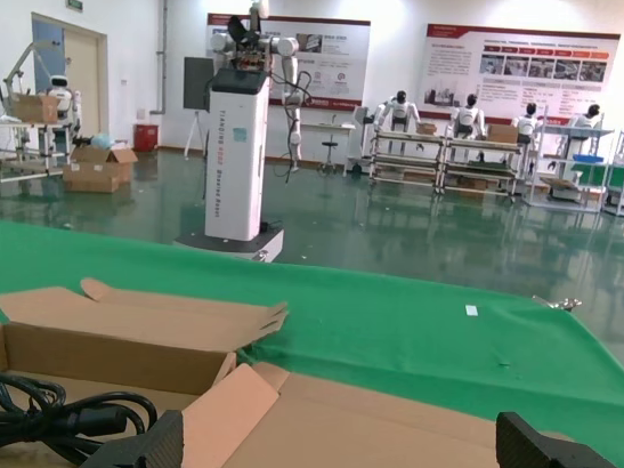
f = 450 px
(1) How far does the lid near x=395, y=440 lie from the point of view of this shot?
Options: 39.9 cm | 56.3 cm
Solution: 39.9 cm
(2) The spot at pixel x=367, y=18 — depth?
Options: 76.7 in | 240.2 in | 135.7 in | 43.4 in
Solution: 240.2 in
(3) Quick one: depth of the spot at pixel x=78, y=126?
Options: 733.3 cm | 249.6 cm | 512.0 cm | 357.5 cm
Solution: 512.0 cm
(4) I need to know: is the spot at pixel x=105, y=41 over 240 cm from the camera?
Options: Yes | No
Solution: Yes
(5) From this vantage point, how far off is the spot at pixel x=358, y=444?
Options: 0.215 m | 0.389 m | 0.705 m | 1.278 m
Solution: 0.389 m
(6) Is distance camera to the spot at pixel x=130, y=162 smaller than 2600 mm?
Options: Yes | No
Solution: No
